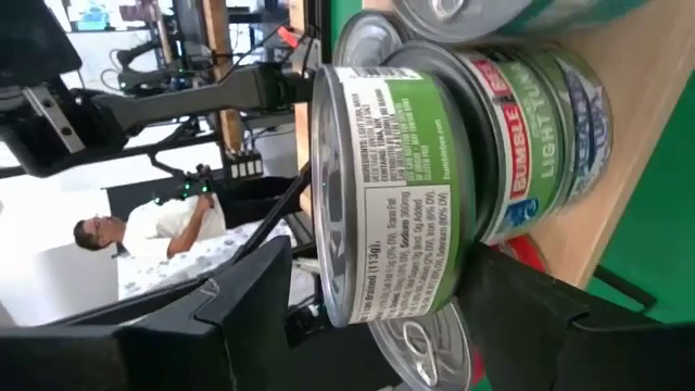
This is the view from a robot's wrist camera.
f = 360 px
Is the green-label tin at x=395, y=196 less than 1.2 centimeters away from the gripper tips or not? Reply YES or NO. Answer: NO
